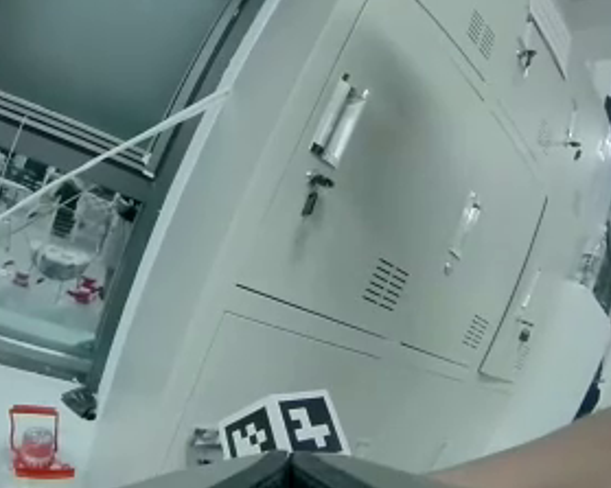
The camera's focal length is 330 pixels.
**depth from camera for the spot at (531, 235)
(A) 26.2 in (B) 99.5 in (C) 51.0 in (D) 13.4 in**
A

**What is the distance between the camera and the spot at (296, 359)?
(A) 31.2 in (B) 22.1 in (C) 15.7 in (D) 43.9 in**
C

**Distance of the spot at (548, 184) from the lens?
(A) 100.9 in (B) 195.8 in (C) 26.8 in (D) 52.0 in**
C

**Please compute the straight-line distance between the spot at (349, 410) and the spot at (531, 235).
(A) 21.7 in (B) 35.5 in (C) 58.1 in**
A

**In terms of depth, which comes first from the camera: the spot at (349, 410) or the spot at (196, 353)?
(A) the spot at (196, 353) (B) the spot at (349, 410)**
A

